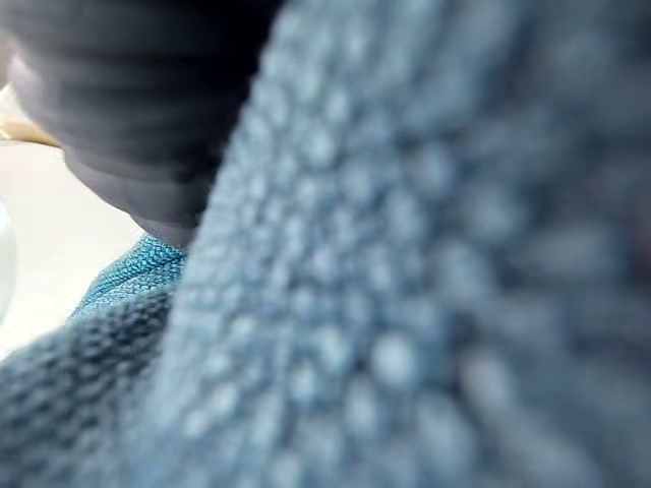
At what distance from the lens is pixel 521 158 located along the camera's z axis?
0.027 metres

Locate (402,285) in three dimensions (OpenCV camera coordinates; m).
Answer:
(0.009, 0.003, 0.034)

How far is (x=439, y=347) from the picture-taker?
32 mm

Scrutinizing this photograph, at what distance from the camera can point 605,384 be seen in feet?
0.089

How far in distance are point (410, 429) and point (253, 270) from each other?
0.025 meters

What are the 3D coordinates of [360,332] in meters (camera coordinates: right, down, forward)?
(0.005, 0.009, 0.034)

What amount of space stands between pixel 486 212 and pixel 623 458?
25mm

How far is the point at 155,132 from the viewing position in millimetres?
39

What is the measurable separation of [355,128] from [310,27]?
0.040ft

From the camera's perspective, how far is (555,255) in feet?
0.102

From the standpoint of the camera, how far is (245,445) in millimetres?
30

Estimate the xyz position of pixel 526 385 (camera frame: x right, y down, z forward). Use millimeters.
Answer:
(20, 12, 29)

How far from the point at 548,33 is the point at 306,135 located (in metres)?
0.025

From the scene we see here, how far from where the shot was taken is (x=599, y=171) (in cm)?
2.6

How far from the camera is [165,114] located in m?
0.038

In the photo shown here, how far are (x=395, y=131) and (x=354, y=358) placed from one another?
0.086ft

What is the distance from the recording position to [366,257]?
3.6cm
